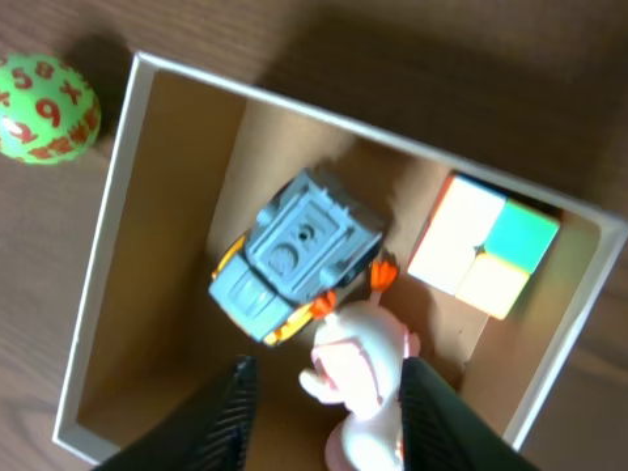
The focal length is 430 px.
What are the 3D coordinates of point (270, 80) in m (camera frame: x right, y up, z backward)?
(-0.026, 0.094, -0.257)

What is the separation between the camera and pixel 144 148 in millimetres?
186

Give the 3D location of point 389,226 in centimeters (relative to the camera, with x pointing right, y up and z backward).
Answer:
(4.5, 0.5, -25.2)

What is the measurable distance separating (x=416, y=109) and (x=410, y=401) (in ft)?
0.617

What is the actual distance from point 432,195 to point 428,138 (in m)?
0.033

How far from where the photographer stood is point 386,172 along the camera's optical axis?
24.7cm

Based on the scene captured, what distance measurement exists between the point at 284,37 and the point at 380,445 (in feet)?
0.764

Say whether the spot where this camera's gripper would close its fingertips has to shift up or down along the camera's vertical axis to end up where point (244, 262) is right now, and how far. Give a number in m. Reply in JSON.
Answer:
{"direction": "up", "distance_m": 0.022}

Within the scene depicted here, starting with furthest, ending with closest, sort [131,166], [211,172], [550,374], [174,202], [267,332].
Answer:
[211,172] > [174,202] > [267,332] > [131,166] > [550,374]

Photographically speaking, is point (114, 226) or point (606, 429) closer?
point (114, 226)

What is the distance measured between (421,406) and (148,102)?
158 mm

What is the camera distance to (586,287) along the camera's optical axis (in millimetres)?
139

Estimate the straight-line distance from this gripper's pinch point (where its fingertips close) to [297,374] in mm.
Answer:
194

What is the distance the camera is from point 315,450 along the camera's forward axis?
25.9cm

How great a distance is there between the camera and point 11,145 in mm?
242

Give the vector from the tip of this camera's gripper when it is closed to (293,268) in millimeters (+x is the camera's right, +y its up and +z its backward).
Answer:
(-12, 19, -98)

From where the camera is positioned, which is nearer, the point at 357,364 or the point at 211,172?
the point at 357,364

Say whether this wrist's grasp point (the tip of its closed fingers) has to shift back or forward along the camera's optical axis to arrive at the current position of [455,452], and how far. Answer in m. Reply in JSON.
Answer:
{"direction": "back", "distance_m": 0.035}

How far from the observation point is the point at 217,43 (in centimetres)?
26.3

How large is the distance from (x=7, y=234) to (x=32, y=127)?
138 mm

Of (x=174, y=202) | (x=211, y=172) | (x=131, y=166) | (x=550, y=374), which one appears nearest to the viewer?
(x=550, y=374)

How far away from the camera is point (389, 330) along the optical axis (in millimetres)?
227

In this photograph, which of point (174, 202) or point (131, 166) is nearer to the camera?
point (131, 166)

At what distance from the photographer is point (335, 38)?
9.58 inches

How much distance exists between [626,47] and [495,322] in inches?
6.08

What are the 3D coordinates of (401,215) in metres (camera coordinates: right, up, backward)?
(0.051, 0.012, -0.249)

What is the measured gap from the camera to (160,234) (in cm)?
22.3
